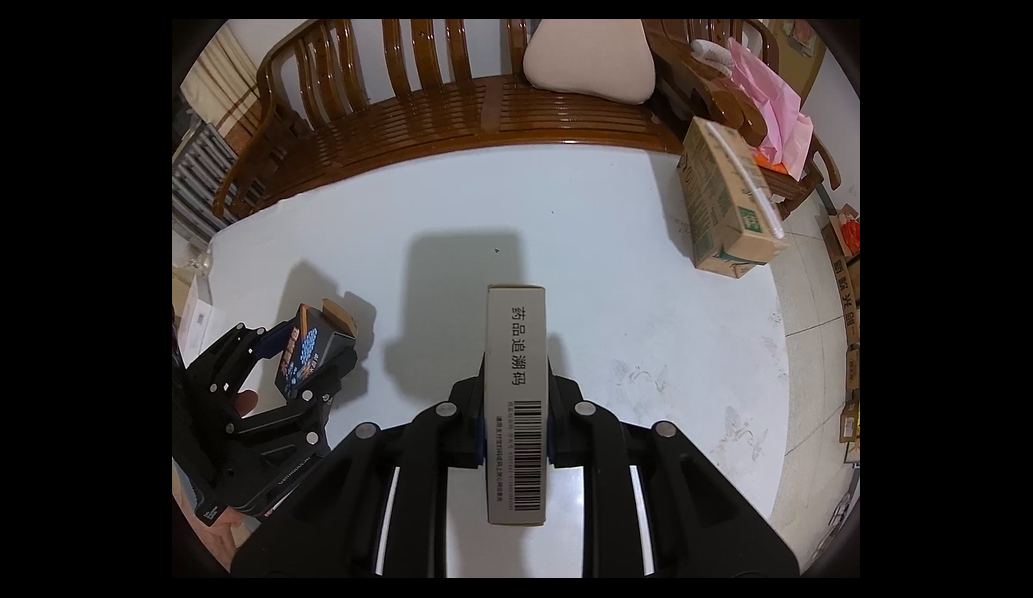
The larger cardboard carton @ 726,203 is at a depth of 134 mm.
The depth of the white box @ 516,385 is 74 mm.
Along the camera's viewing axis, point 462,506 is 145 mm out.
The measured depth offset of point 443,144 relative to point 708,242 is 424 mm.
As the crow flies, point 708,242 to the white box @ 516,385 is 191 mm.
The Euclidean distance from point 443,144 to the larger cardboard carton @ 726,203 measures 655 mm.
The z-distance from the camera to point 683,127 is 491 mm.
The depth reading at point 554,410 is 77 mm.
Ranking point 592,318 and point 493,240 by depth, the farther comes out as point 493,240.
